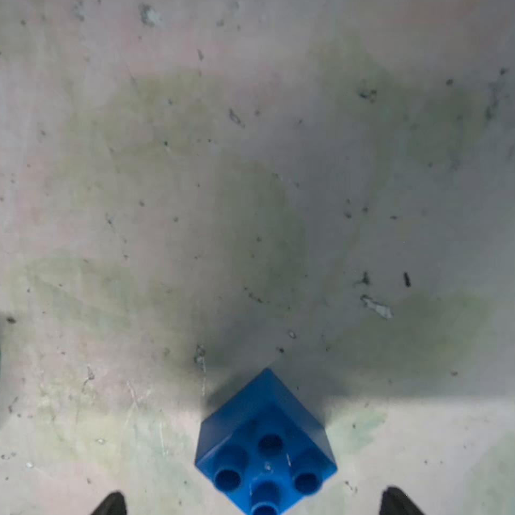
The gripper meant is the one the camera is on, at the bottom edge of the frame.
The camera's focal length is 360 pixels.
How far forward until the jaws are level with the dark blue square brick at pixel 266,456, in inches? 0.5
